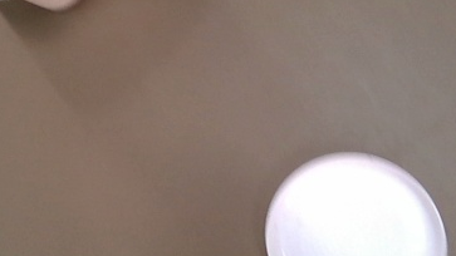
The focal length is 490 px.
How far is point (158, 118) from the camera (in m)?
0.638
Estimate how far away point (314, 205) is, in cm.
55.7
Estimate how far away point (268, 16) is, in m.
0.599
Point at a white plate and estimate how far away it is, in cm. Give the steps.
Pixel: (356, 240)
Endpoints: (266, 242), (445, 242)
Apparent span = 445 - 266 = 179 px
Actual span ≈ 18.5 cm
Depth = focal length · actual span / apparent span = 490 · 18.5 / 179 = 50.6 cm
